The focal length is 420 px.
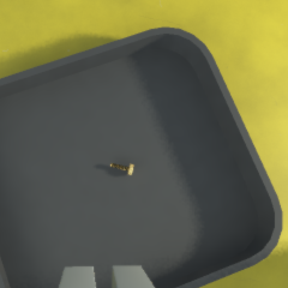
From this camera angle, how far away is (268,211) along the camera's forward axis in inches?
14.83

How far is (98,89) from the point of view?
389 millimetres

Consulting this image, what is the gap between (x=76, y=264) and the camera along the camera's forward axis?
13.87 inches

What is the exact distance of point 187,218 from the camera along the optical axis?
0.381m

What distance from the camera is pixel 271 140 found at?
416mm

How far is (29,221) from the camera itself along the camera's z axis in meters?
0.351

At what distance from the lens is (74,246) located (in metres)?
0.355

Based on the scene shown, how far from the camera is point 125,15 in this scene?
16.30 inches

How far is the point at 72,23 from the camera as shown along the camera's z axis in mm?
401
